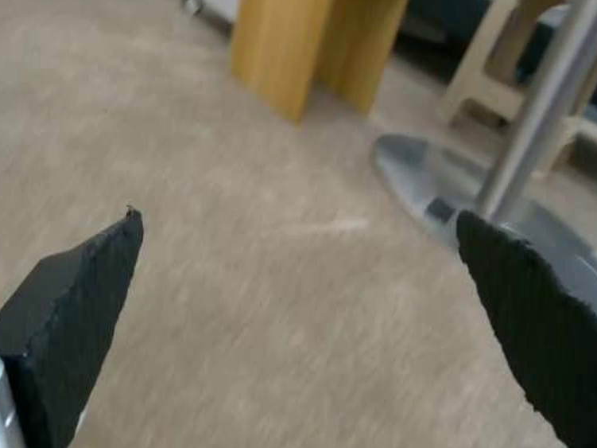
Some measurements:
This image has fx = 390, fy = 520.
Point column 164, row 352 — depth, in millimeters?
That's 337 millimeters.
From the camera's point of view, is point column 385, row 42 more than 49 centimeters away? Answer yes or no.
yes
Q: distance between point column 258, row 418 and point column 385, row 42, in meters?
I'd say 0.883 meters.
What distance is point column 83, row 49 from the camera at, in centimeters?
I'd say 72.2 centimeters.
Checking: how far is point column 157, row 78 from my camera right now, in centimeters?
Looks like 75.4 centimeters.
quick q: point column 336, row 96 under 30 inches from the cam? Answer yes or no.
no
